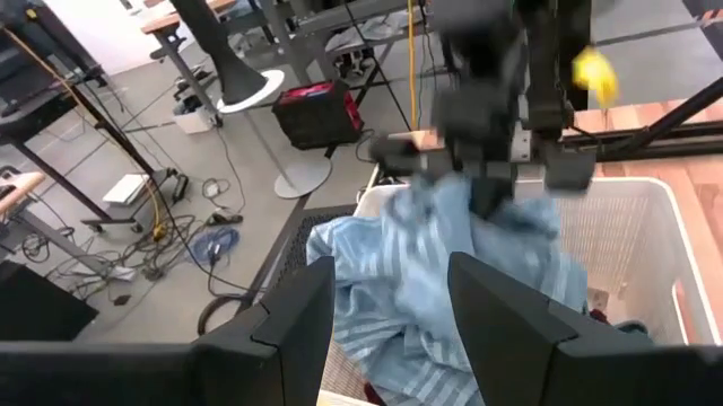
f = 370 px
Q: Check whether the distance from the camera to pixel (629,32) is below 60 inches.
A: no
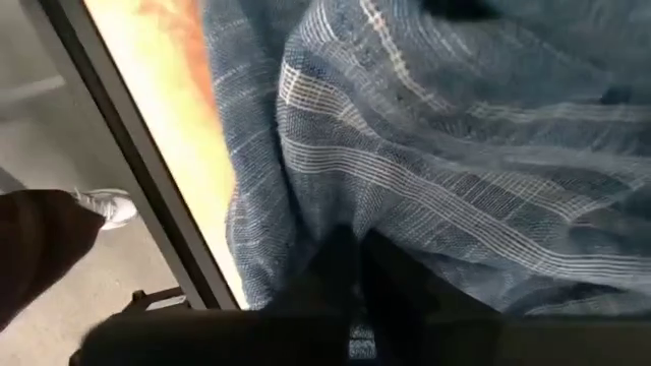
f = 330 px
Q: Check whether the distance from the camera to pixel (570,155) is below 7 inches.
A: yes
